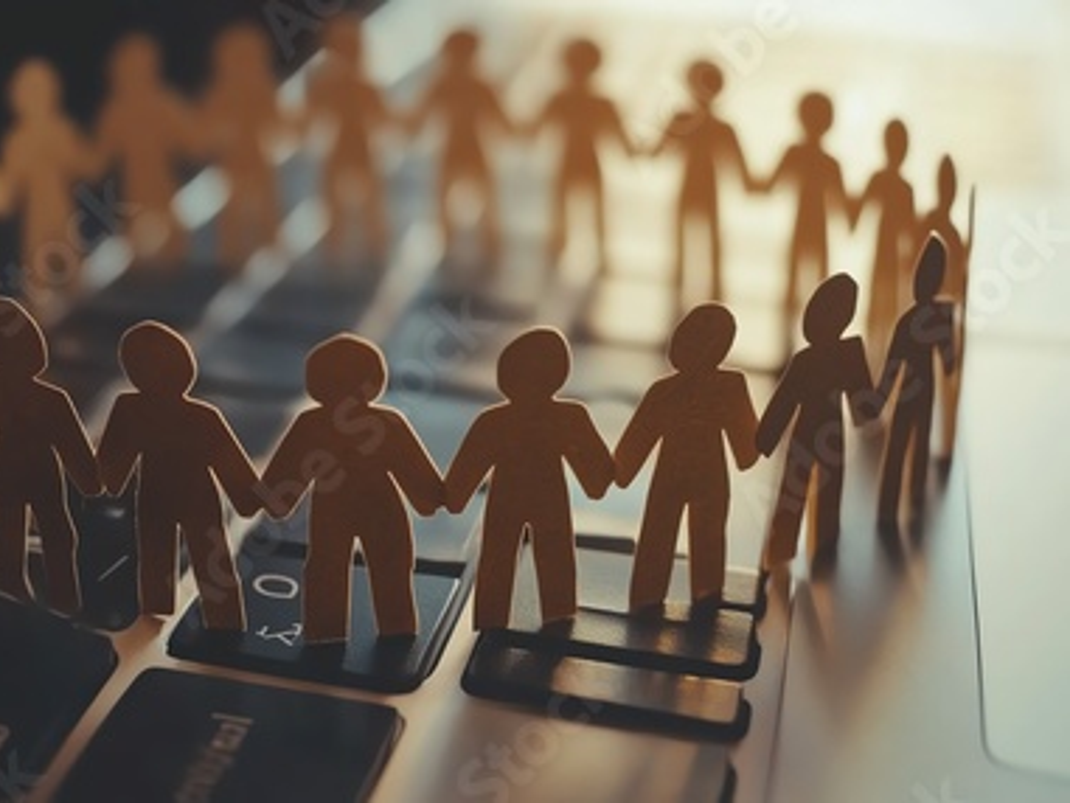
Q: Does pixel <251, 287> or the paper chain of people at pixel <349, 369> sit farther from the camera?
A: pixel <251, 287>
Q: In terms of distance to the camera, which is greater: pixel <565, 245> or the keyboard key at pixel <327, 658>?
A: pixel <565, 245>
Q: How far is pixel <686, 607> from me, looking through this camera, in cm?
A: approx. 17.5 cm
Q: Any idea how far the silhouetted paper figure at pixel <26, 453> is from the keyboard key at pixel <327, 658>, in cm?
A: approx. 2.3 cm
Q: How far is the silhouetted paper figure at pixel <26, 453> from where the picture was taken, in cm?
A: approx. 17.6 cm
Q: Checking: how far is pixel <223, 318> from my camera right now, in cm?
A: approx. 21.8 cm
